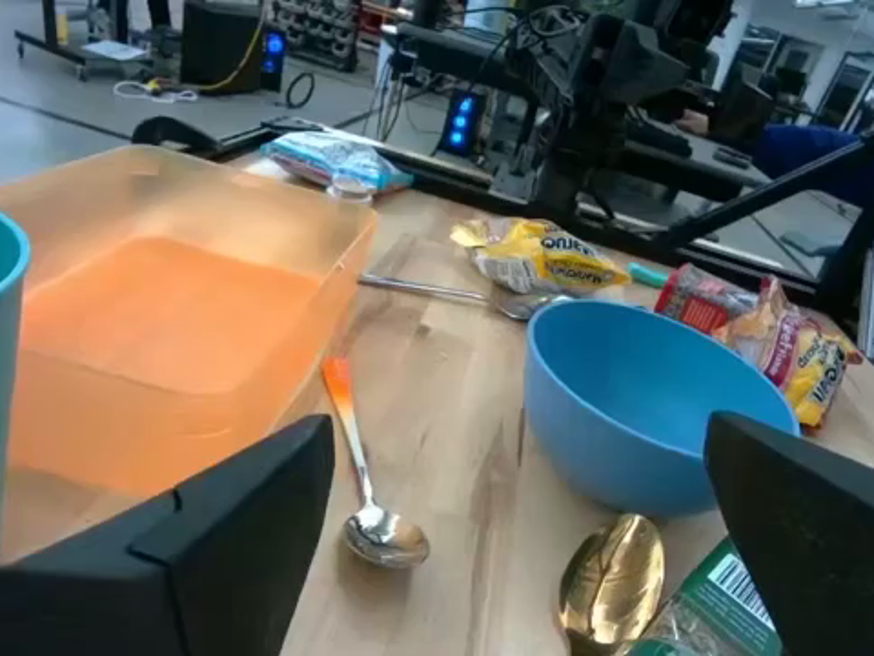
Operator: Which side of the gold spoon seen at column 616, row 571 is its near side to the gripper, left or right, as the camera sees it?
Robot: left
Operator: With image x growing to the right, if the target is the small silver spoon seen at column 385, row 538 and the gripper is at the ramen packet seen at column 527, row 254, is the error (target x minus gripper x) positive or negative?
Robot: negative
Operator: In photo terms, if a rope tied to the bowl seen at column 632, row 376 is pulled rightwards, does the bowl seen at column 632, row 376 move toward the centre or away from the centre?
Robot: away from the centre
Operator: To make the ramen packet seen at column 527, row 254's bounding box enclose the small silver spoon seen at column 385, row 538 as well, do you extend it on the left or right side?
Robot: left
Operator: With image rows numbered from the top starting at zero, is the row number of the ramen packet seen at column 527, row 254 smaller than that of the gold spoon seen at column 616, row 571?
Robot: yes
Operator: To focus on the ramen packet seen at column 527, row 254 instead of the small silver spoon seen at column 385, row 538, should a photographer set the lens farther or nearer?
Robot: farther
